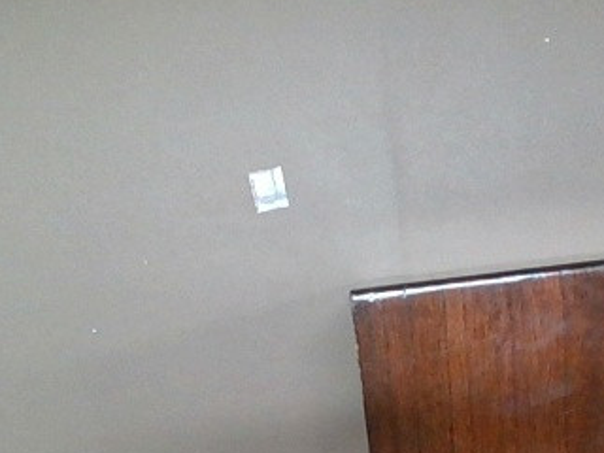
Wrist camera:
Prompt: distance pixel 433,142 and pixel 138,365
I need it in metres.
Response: ~0.278 meters

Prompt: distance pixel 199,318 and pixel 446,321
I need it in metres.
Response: ~0.271 meters

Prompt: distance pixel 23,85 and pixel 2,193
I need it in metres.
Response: ~0.081 meters

